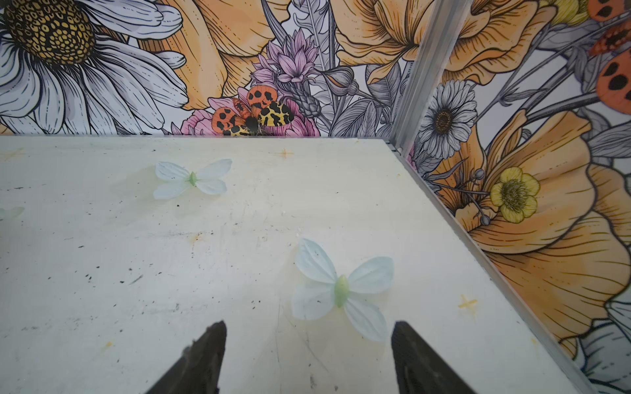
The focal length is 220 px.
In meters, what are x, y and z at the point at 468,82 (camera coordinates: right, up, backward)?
(0.257, 0.186, -0.358)

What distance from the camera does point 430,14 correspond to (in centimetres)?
37.5

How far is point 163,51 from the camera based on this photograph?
0.34 metres

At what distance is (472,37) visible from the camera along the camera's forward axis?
34.6cm

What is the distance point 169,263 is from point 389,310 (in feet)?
0.72

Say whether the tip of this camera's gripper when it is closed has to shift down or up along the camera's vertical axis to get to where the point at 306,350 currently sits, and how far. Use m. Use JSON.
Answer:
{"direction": "down", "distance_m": 0.061}

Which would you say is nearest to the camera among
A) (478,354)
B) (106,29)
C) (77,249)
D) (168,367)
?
(168,367)

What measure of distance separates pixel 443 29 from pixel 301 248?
16.64 inches

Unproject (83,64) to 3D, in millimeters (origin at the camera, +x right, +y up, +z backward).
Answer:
(-345, 201, -336)

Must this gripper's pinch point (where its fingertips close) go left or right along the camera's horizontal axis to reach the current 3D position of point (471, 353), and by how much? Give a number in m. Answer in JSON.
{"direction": "right", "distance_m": 0.140}

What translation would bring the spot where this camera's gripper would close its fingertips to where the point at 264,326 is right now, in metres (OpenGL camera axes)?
(-0.038, -0.047, -0.095)

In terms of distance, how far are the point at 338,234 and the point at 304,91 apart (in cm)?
28.8

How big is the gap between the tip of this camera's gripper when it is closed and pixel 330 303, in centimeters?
12.1

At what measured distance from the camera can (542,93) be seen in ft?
0.86

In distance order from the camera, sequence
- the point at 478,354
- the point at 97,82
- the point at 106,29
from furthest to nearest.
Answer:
1. the point at 97,82
2. the point at 106,29
3. the point at 478,354

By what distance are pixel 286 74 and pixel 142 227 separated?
32.2 cm

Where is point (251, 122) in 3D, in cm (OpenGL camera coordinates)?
(-11.8, 15.4, -44.2)

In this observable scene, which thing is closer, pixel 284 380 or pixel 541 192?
pixel 284 380

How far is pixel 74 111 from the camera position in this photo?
1.224ft

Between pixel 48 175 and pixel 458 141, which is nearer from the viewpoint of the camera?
pixel 48 175

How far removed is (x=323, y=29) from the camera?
365 millimetres

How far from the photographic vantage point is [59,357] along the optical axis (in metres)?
0.16

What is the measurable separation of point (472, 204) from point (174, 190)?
44.7 cm

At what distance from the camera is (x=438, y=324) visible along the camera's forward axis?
0.20m

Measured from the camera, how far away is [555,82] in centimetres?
25.1

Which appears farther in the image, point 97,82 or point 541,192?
point 97,82

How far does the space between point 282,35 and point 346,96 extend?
0.15 metres
